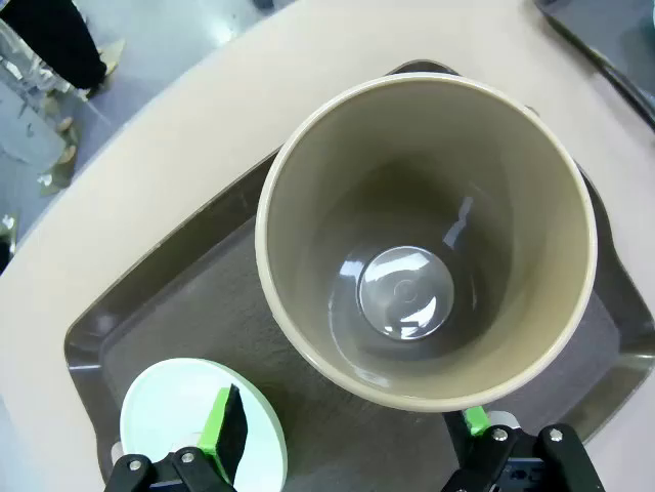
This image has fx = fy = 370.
In camera coordinates, point (140,321) has a depth of 248 millimeters.
Point (608,335) has a depth from the camera of 203 millimeters.
Point (12,363) sits deeper in the scene than point (576,373), by 51 millimeters.
Point (180,216) sits 265 millimeters from the camera.
Relative to the camera, point (254,152) sits at a depth of 269 millimeters.
The distance from the camera to point (169,408) comes out to 217 millimeters.
The 3D distance between point (140,321) and point (576,373) comes to 312 millimeters.
